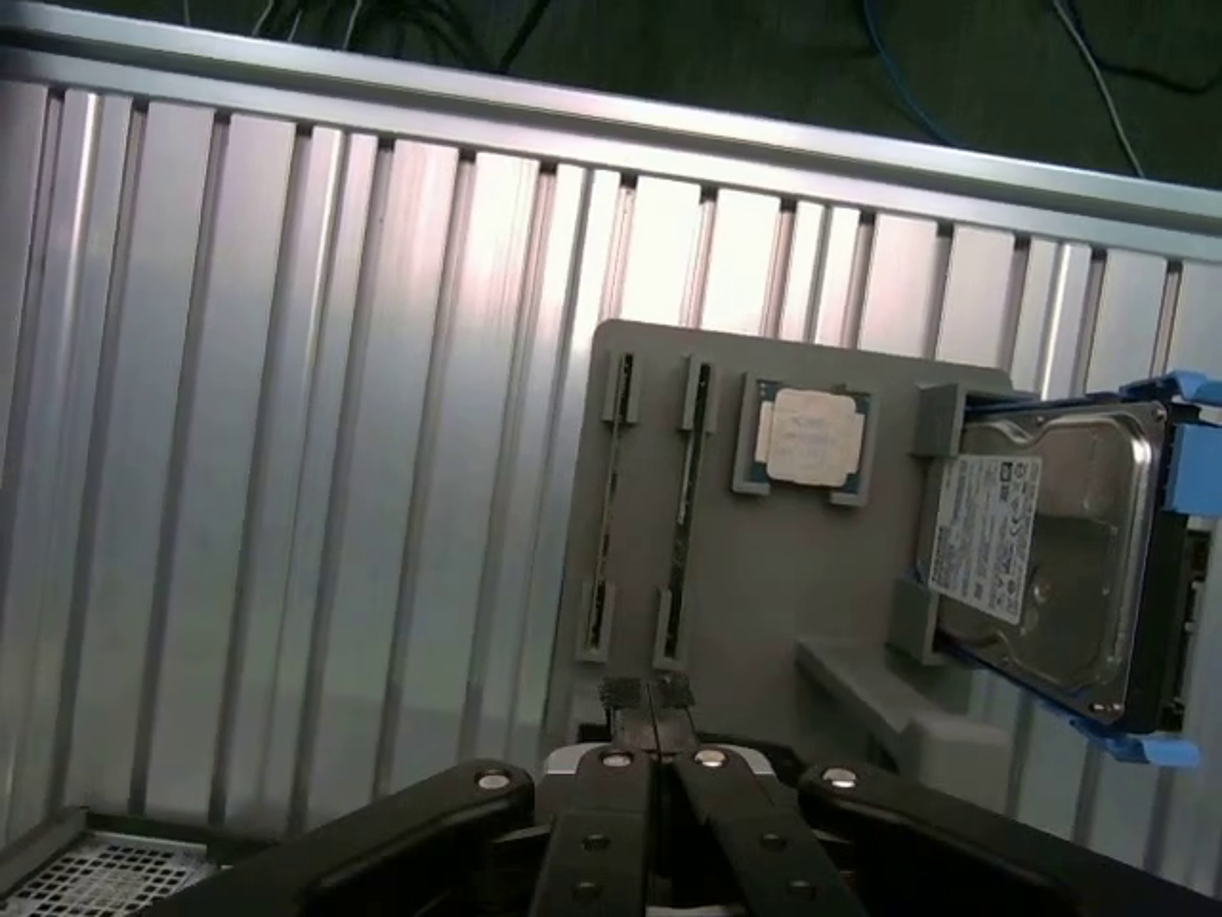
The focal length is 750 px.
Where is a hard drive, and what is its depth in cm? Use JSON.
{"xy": [1058, 549], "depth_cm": 25.5}
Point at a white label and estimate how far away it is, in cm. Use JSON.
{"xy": [990, 491], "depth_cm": 30.2}
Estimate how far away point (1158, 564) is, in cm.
22.1
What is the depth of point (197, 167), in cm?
36.4
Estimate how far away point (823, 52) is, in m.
1.21
